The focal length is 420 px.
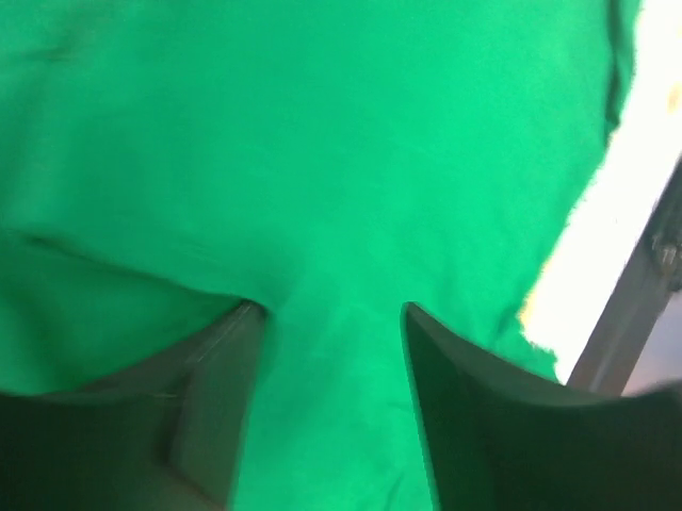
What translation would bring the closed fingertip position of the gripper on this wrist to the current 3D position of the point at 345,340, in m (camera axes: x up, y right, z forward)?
(-0.021, 0.008, 0.055)

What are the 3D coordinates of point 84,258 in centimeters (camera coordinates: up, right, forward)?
(0.0, -7.8, 13.0)

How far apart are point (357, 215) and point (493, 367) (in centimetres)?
11.9

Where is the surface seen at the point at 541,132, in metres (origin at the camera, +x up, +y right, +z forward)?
(0.081, 0.133, 0.263)

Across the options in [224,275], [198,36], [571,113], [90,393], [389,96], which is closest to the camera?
[90,393]

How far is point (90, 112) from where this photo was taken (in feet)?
0.403

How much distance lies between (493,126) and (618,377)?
12.99 inches

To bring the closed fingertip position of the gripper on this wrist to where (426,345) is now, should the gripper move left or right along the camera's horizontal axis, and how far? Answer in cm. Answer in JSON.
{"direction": "right", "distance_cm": 2.6}

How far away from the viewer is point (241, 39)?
151mm

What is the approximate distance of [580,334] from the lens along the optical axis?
35.2 centimetres

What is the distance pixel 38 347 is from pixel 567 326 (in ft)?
1.150

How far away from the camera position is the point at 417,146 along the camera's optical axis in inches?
8.18

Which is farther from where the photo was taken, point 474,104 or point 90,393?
point 474,104

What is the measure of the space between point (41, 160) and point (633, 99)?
0.398m

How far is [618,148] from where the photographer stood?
0.330m

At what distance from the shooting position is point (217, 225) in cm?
15.8

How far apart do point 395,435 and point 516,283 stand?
0.418 ft

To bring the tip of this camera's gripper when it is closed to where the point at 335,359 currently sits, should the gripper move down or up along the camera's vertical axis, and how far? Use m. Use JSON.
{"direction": "down", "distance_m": 0.030}

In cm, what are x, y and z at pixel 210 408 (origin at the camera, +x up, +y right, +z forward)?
(-3.3, -2.7, 9.3)

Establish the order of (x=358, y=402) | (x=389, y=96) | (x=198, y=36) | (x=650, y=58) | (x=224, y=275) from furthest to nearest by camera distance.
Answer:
(x=650, y=58)
(x=358, y=402)
(x=389, y=96)
(x=224, y=275)
(x=198, y=36)

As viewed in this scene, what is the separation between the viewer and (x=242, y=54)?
152mm

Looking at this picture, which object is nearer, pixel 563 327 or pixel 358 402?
pixel 358 402

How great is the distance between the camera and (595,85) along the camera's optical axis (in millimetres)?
286

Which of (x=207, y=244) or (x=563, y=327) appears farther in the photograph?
(x=563, y=327)

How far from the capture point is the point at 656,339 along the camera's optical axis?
1.506 ft

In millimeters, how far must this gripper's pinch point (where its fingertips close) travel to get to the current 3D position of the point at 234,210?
53

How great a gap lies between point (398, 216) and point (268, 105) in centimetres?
8.4
